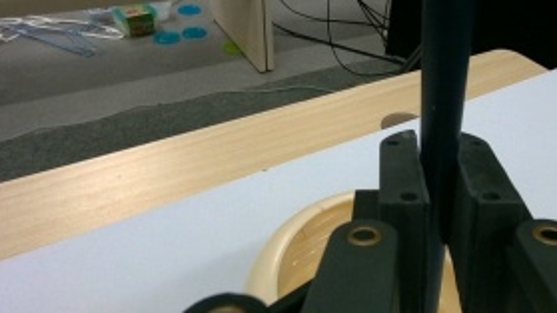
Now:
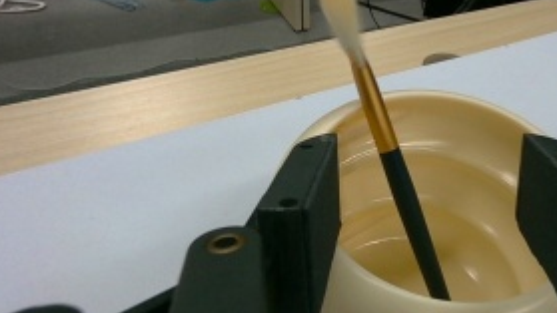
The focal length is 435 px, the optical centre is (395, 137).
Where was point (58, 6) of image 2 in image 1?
[11, 54]
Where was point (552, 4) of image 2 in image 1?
[499, 57]
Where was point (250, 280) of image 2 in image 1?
on the gripper
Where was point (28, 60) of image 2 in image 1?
out of view
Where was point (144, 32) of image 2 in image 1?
[104, 78]
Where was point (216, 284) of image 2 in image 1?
on the gripper
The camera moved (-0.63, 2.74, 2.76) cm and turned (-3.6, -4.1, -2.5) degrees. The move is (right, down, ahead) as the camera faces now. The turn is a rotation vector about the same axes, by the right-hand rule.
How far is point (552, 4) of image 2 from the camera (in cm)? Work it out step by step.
Same point in image 1: (499, 57)
Lens distortion: small
Without the rotation = (499, 57) rotated by (3.6, 4.1, 2.5) degrees = (538, 32)
Shift in y = 32 − 4 = 28 px
Pixels from centre = 32 − 137 = -105 px
Depth = (focal length × move down − pixels from centre × move ahead) ÷ shift = (435 × 2.74 − (-105) × 2.76) ÷ 28 = (1191.9 − (-289.8)) ÷ 28 = 1481.7 ÷ 28 = 52.9 cm
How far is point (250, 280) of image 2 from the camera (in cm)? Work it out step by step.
Same point in image 1: it moves with the camera, so can't triangulate
Estimated depth ≈ 5.7 cm
